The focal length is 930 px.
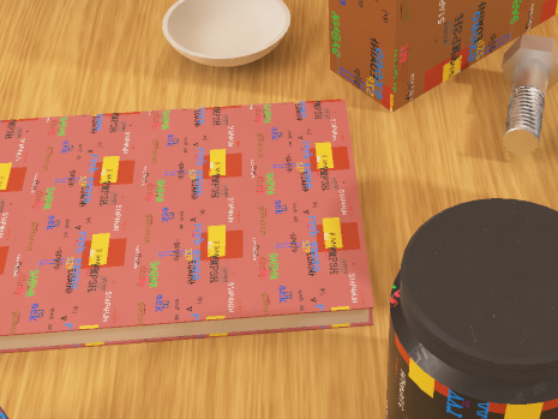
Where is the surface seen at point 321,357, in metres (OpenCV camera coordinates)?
(0.019, 0.067, 0.421)

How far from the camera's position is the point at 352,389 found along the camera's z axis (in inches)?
16.04

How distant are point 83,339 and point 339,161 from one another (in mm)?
159

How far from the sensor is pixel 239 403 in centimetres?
40.6

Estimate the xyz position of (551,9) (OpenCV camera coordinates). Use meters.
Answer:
(0.175, -0.129, 0.589)

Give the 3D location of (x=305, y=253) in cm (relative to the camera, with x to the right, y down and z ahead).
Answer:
(1.3, 2.1, 44.7)

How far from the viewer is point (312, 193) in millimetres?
475

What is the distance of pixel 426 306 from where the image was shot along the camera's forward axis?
30.8 cm

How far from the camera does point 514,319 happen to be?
0.30 metres

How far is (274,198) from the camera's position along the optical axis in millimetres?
474

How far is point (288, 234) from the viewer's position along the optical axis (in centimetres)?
45.6

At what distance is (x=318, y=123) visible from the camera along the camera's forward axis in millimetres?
514

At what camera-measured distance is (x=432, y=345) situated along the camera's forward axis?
30.6 cm
